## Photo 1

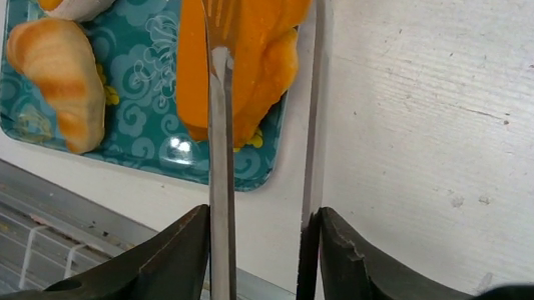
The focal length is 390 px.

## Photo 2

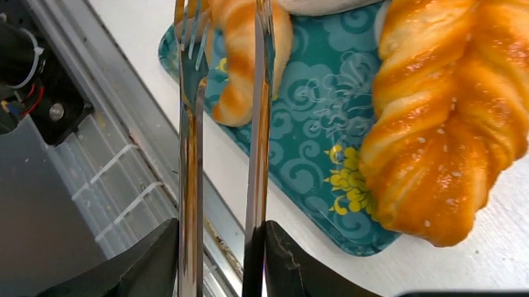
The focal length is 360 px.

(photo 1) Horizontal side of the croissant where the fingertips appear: right
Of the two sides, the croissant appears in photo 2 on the right.
